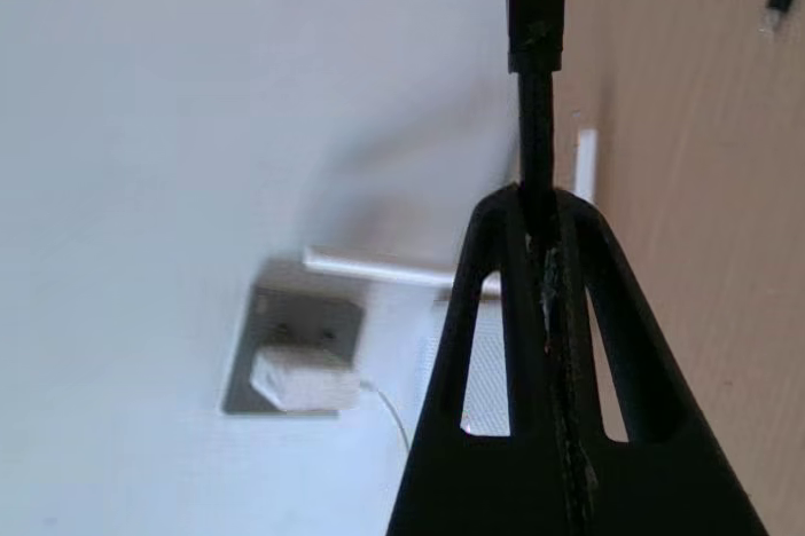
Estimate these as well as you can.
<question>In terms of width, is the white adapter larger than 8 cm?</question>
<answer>No</answer>
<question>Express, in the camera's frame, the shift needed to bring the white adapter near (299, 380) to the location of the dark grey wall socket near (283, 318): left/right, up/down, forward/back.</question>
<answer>1.4 cm left, 3.9 cm up, 1.3 cm forward</answer>
